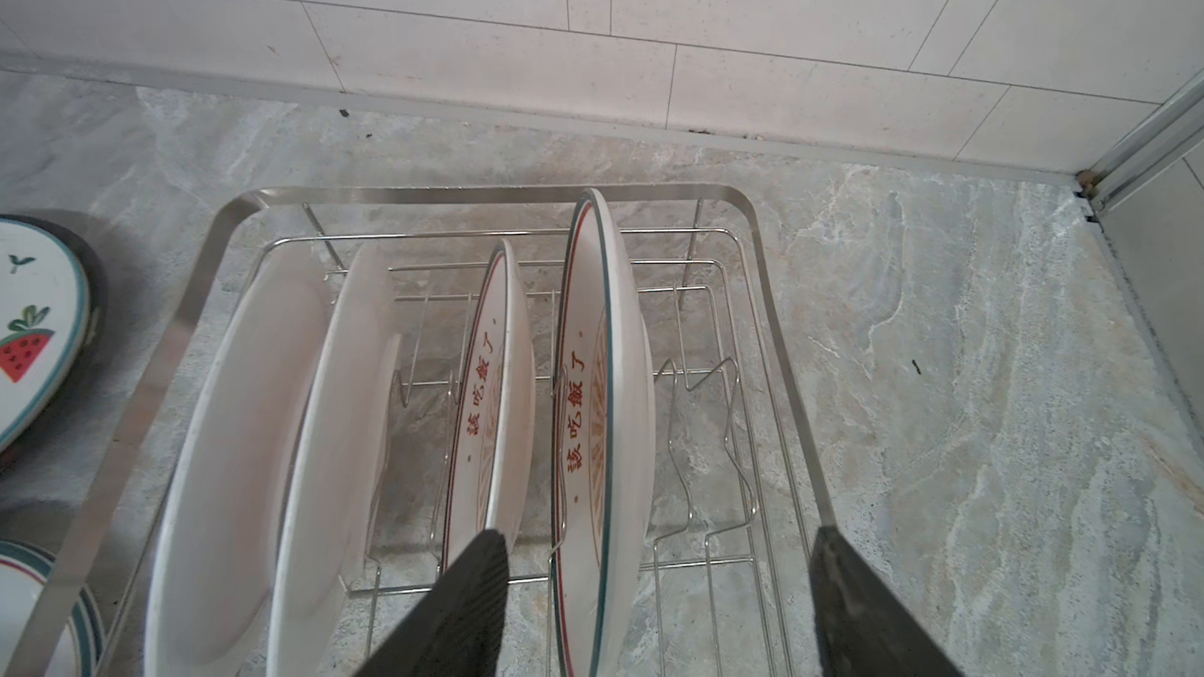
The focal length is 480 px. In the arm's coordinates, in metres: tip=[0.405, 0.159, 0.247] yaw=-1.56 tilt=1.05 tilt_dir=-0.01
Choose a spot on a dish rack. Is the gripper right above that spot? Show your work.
Dish rack: pixel (721, 610)
Where the gripper would land: (632, 577)
Error right in the image: about 0.059 m
Error up in the image: about -0.005 m
Image right, in the arm's axes = (cos(yaw), sin(yaw)) = (cos(-1.56), sin(-1.56)) = (0.011, -1.000)
Image up, in the arm's axes = (-sin(yaw), cos(yaw)) = (1.000, 0.011)
Move = error right * image right + error up * image up = 0.059 * (0.011, -1.000) + (-0.005) * (1.000, 0.011) = (-0.004, -0.059) m
Goal = tip + move = (0.405, 0.159) + (-0.004, -0.059) = (0.401, 0.100) m
Length of the move = sqrt((-0.004)^2 + (-0.059)^2) = 0.059 m
Lined up (within 0.02 m)? 0.059 >= 0.02, so no
